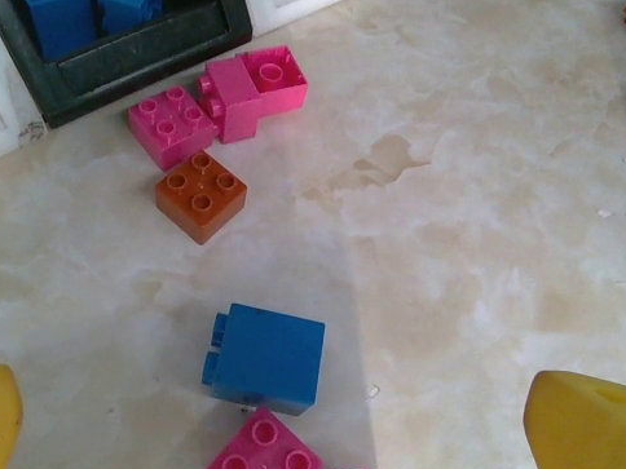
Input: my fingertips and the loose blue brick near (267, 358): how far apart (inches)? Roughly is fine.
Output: 4
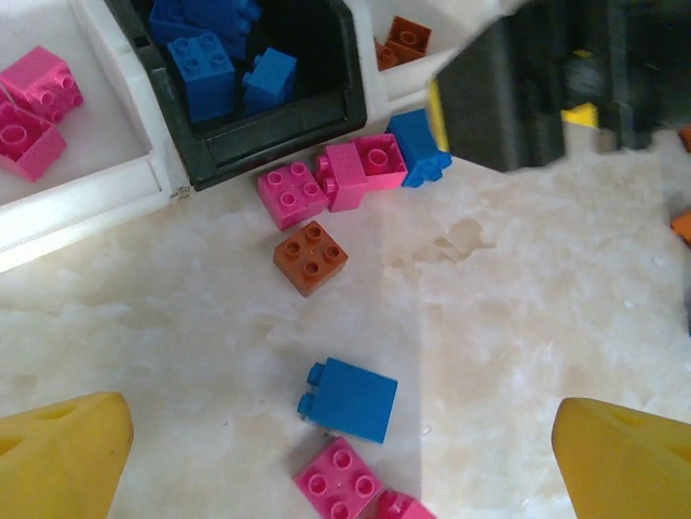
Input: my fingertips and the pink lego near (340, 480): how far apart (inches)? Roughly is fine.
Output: 5
